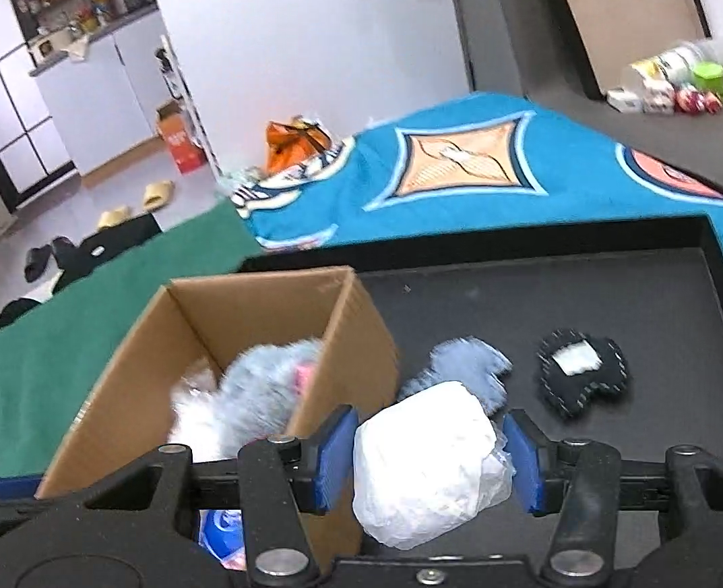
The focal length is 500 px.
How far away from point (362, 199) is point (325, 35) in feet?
3.544

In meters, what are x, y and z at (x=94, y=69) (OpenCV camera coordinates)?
(-1.324, -1.062, 2.007)

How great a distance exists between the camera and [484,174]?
480mm

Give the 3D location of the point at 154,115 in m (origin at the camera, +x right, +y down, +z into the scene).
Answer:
(-1.043, -0.865, 2.229)

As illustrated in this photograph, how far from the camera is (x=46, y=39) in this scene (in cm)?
186.3

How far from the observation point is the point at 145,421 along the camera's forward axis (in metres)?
0.289

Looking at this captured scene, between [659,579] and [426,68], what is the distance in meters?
1.647

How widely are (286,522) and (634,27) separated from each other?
829mm

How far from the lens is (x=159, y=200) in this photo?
174.8 cm

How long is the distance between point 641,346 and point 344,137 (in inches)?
54.69

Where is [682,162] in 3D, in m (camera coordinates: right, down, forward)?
(0.336, -0.143, 0.442)

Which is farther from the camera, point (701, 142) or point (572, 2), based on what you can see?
point (572, 2)

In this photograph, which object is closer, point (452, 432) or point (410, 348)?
point (452, 432)

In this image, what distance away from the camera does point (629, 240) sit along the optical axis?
32.0cm

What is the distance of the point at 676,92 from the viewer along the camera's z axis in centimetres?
53.8

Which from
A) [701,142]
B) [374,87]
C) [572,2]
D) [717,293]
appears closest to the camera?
[717,293]

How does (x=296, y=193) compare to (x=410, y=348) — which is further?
(x=296, y=193)

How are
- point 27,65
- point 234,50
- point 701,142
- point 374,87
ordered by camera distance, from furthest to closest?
point 27,65, point 374,87, point 234,50, point 701,142

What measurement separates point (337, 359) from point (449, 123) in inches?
17.57

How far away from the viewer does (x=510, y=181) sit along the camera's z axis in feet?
1.509

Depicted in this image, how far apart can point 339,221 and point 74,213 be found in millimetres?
2169

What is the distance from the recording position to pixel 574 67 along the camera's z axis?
2.123ft

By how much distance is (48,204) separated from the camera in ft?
7.927
